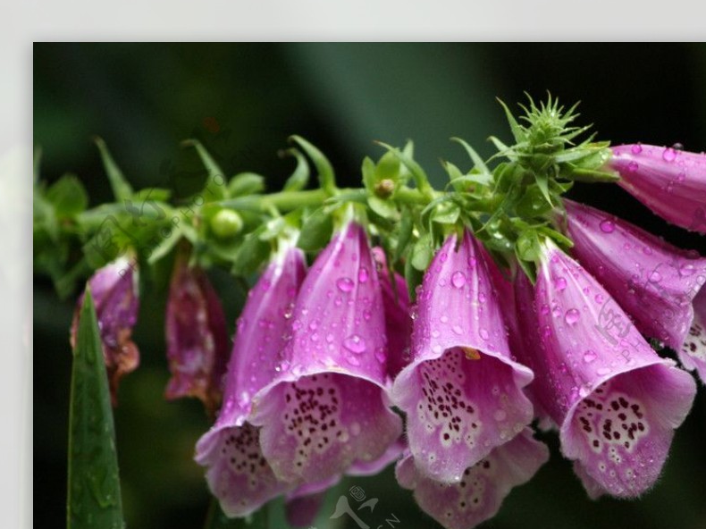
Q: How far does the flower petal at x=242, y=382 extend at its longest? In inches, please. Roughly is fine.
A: 2 inches.
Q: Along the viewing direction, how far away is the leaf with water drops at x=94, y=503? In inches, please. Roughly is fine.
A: The camera is 13 inches from the leaf with water drops at x=94, y=503.
